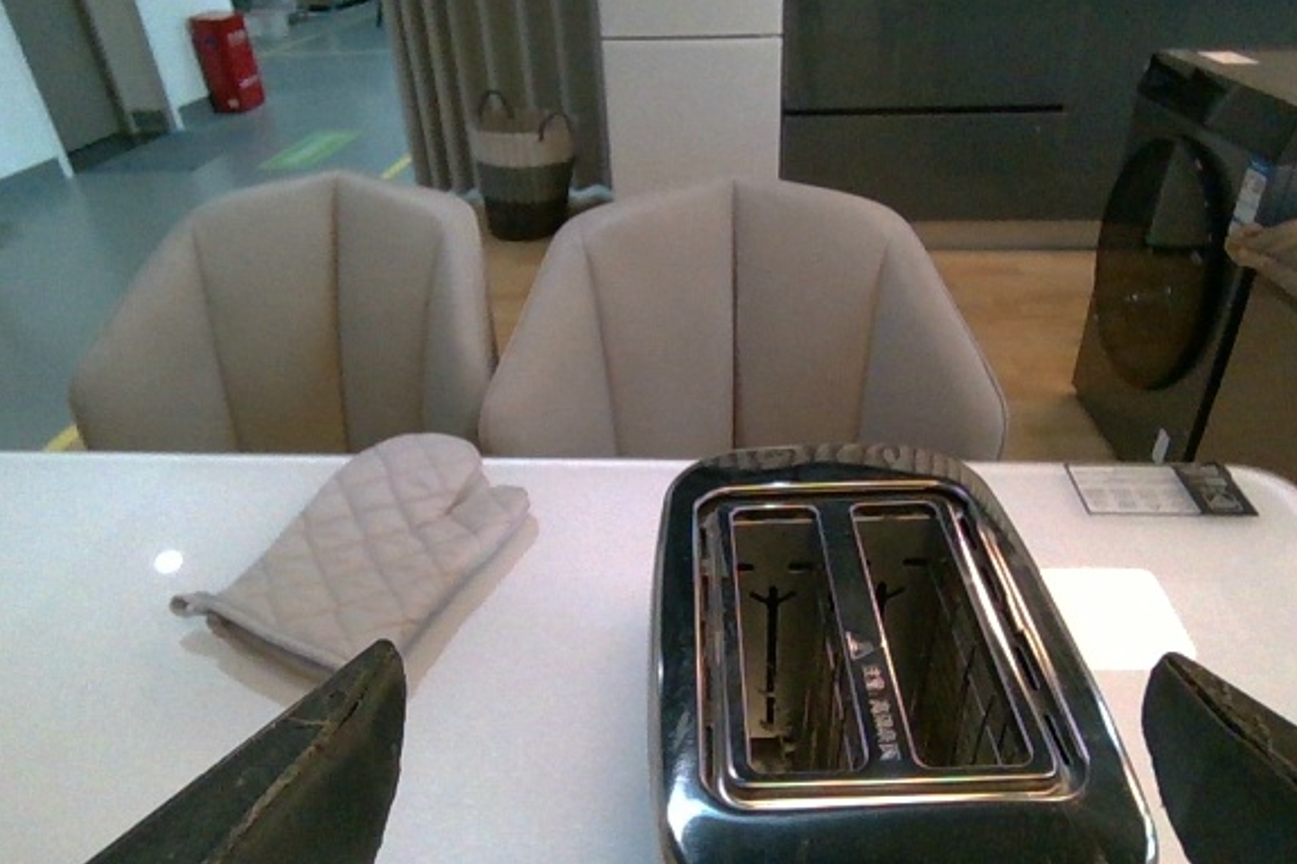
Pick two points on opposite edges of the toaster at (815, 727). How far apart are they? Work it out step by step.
Actual size ≈ 15.1 cm
Edges: (650, 727), (1113, 727)
Size in pixels = 1113 - 650 = 463 px
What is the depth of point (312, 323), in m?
0.986
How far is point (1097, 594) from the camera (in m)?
0.629
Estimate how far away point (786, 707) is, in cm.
44.9
